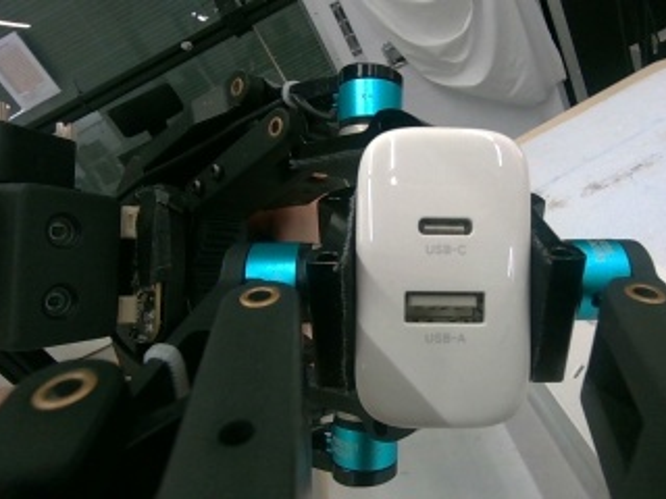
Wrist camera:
The white charger seen at (442,233) — how wide is it in reality, in centimetres? Format: JSON
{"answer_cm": 3.4}
how long the white charger seen at (442,233) in real life
I need it in centimetres. Format: JSON
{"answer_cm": 6.0}
